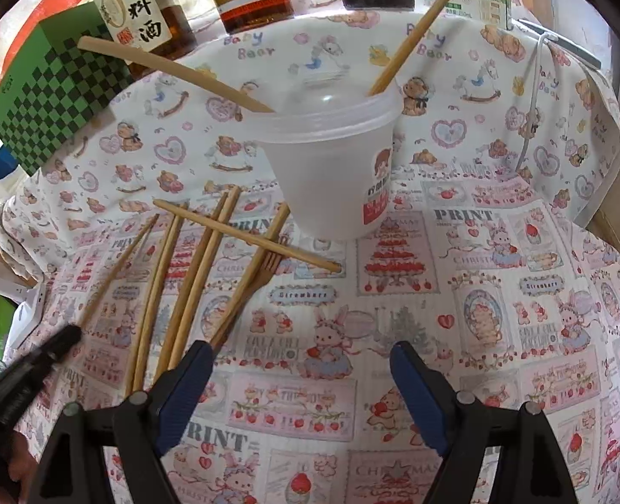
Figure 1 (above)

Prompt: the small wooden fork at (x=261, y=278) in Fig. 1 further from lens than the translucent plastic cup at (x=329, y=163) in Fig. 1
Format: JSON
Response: {"value": true}

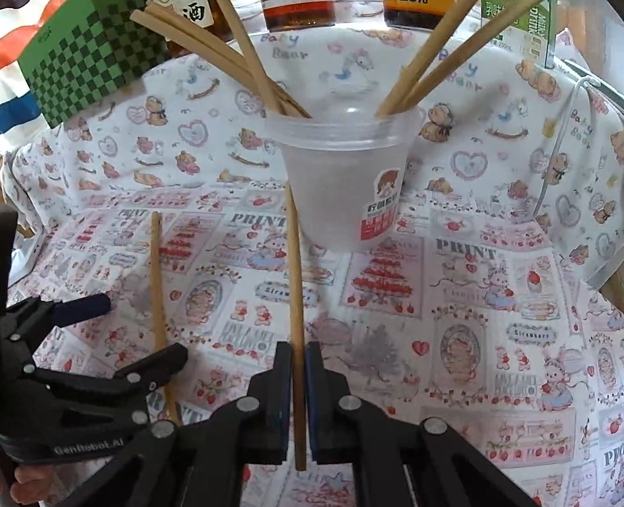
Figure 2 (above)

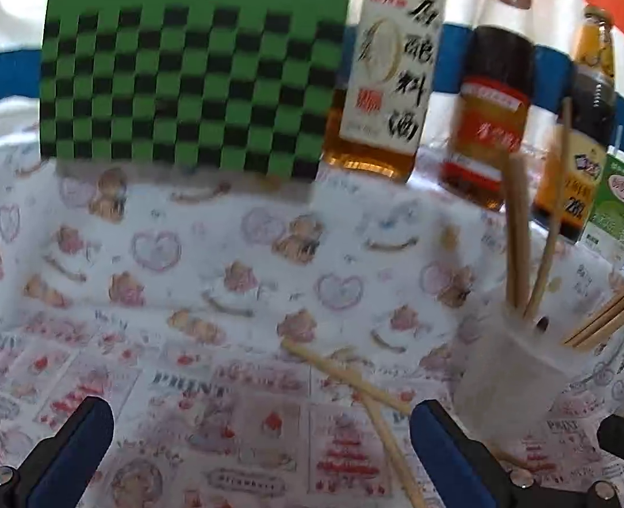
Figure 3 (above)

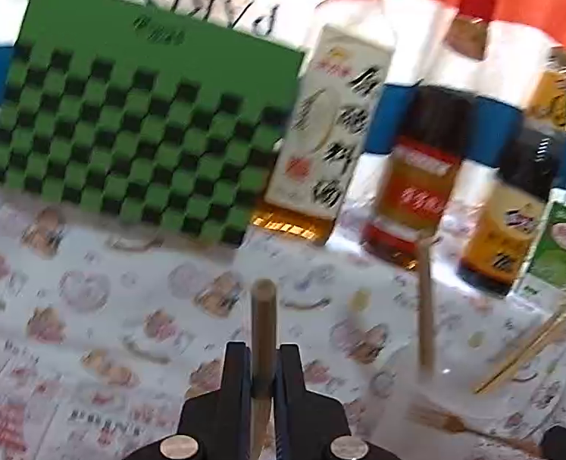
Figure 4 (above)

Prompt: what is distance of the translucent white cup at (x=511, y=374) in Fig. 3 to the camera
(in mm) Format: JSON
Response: {"value_mm": 205}

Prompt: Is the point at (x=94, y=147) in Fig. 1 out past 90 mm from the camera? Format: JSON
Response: {"value": true}

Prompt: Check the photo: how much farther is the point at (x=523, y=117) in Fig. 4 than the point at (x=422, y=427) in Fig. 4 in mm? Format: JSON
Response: {"value_mm": 74}

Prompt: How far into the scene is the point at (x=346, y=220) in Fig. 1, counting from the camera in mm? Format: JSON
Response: {"value_mm": 172}

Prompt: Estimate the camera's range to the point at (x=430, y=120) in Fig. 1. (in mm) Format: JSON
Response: {"value_mm": 192}

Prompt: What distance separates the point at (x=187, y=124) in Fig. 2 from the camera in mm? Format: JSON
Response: {"value_mm": 234}

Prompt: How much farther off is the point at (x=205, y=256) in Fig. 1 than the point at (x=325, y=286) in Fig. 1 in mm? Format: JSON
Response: {"value_mm": 34}

